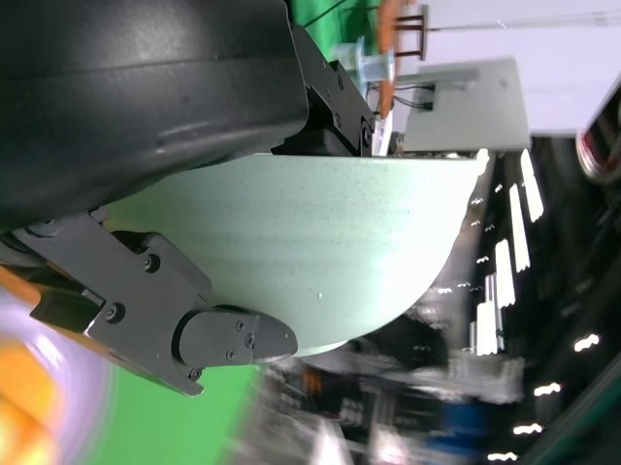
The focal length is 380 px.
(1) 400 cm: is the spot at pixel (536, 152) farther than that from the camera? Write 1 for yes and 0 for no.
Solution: 1
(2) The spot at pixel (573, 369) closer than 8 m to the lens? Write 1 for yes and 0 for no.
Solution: 1
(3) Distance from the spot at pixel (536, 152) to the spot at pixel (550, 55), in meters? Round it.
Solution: 3.63 m
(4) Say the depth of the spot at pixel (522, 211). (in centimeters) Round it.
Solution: 502 cm
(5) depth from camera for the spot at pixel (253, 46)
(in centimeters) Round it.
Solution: 8 cm
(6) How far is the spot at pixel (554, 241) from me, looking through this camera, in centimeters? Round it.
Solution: 445 cm
